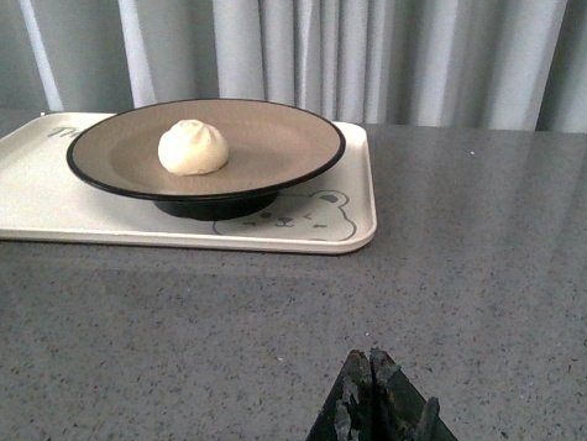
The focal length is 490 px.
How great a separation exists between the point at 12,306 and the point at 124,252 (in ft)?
0.27

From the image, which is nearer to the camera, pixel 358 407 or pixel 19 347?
pixel 358 407

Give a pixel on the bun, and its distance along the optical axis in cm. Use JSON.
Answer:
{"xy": [192, 147], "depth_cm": 41.6}

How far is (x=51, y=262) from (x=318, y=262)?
19.2cm

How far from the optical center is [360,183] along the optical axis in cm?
46.4

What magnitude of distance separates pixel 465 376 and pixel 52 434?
0.21 meters

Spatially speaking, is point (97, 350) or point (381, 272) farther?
point (381, 272)

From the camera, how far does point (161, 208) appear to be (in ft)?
1.38

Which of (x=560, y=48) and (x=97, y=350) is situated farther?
(x=560, y=48)

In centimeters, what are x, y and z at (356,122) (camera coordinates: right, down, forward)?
(8.3, -12.7, 65.1)

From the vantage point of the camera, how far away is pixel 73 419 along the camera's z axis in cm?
23.5

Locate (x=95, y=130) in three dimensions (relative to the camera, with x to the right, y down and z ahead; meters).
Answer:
(-0.177, -0.080, 0.454)

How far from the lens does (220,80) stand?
646 mm

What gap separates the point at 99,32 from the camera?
64.4 cm

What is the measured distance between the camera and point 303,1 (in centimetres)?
56.4

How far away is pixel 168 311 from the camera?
30.7 centimetres

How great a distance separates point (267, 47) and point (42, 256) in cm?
36.8

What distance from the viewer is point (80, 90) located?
2.174ft
